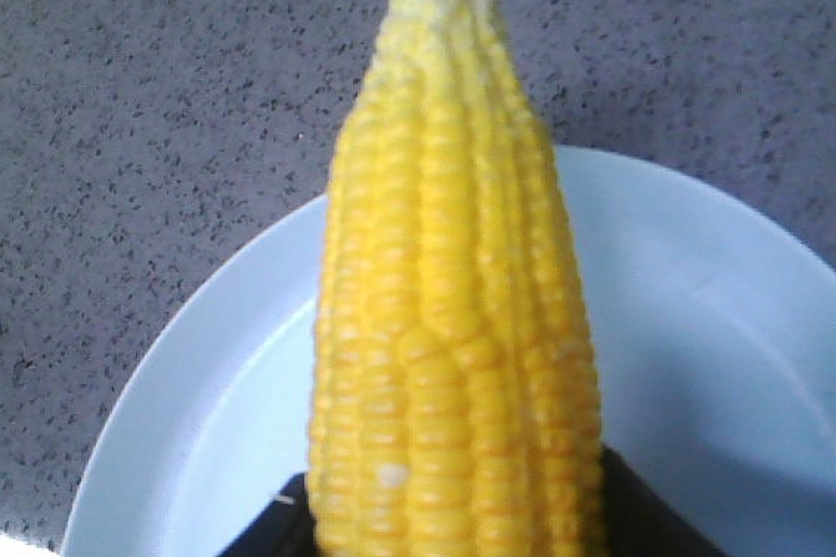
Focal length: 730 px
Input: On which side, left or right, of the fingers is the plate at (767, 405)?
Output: Right.
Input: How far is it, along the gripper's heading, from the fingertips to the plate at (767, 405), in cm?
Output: 2.8 cm.
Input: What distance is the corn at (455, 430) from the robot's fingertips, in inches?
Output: 1.2 in.
